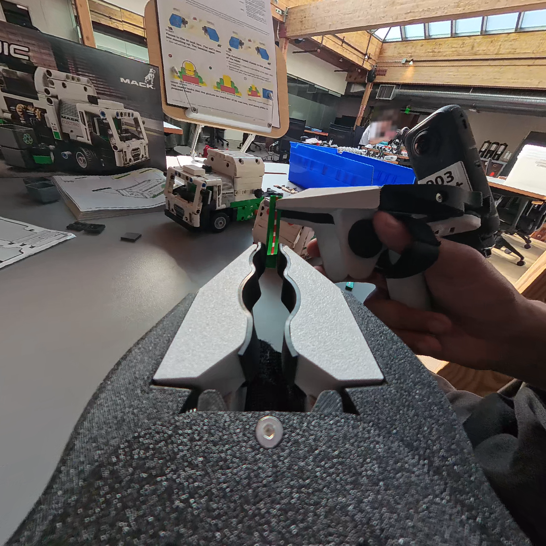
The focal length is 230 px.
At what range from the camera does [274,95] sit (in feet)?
2.024

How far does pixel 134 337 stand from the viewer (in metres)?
0.167

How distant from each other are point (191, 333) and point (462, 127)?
246mm

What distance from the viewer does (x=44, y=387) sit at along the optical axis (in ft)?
0.429

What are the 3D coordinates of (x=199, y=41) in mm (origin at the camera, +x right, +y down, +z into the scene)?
(-167, -527, 521)

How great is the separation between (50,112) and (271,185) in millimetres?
432

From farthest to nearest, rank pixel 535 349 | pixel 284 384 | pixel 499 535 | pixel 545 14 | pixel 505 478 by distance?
pixel 545 14
pixel 505 478
pixel 535 349
pixel 284 384
pixel 499 535

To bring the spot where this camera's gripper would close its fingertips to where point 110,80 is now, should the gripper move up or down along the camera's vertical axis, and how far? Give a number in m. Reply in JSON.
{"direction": "up", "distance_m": 0.309}

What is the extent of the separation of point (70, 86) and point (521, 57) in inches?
338.66

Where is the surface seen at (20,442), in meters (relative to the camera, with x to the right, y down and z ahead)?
(-0.121, 0.082, 0.110)

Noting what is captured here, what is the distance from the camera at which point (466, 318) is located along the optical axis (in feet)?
0.539

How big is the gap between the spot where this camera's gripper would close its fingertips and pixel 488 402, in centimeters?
32.2

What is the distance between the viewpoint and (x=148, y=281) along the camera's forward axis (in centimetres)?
22.0

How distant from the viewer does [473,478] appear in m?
0.047

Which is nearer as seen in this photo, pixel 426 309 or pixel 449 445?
pixel 449 445

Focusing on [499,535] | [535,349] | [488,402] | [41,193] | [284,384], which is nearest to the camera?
[499,535]

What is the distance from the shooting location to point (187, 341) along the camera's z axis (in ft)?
0.247

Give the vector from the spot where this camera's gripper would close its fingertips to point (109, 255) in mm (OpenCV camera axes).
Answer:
(-174, -4, 91)

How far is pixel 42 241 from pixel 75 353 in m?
0.168

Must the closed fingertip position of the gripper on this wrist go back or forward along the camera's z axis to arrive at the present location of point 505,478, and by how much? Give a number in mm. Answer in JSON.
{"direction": "forward", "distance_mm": 32}

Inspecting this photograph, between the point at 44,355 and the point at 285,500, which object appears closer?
the point at 285,500

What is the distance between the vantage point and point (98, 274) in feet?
0.708

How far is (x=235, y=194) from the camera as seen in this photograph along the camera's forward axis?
12.54 inches

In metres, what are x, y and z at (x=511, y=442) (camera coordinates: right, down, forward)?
(0.222, 0.158, 0.214)

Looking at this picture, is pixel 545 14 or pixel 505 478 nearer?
pixel 505 478

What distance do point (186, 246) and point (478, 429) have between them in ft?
1.234

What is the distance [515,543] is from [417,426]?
1.9 centimetres
